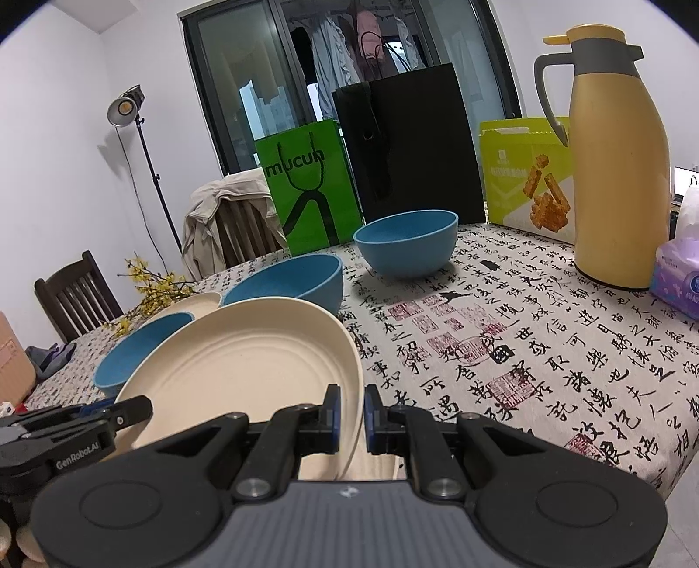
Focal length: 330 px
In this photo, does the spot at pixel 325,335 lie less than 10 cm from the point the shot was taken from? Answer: no
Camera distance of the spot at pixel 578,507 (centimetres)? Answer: About 4.1 cm from the camera.
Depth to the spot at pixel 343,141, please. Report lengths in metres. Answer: That's 0.621 m.
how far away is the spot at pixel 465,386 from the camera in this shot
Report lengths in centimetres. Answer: I'd say 25.7 cm.
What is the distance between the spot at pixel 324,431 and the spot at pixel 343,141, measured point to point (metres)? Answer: Approximately 0.666 m.
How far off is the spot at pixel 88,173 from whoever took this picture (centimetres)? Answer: I'd estimate 117.5 cm.
